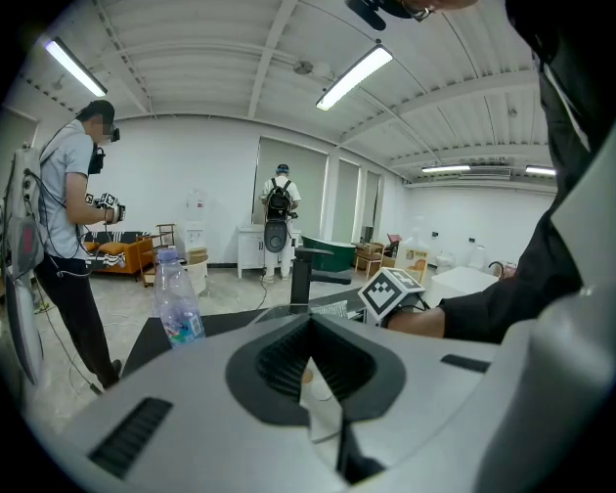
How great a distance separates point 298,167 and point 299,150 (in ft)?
1.279

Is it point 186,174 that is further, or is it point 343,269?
point 343,269

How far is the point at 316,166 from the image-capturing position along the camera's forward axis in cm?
298.0

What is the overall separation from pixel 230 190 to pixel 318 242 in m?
1.779

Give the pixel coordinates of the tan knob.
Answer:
(305, 377)

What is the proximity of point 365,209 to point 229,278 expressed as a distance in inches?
140.78

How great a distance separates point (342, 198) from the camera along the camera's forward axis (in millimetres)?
3392

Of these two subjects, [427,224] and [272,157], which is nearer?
[272,157]

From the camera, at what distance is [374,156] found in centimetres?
325.8

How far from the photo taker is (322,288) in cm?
214.9

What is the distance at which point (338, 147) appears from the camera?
2.891 metres

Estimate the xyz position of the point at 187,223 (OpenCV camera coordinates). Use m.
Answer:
(-1.718, -0.322, 1.748)

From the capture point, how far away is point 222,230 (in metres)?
2.331

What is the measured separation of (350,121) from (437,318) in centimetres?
322.2

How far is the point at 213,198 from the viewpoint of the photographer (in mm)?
2168

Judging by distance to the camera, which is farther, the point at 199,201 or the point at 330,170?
the point at 330,170

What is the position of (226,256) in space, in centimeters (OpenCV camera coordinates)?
(-145.1, 18.6, 243.2)

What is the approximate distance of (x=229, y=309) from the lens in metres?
1.427
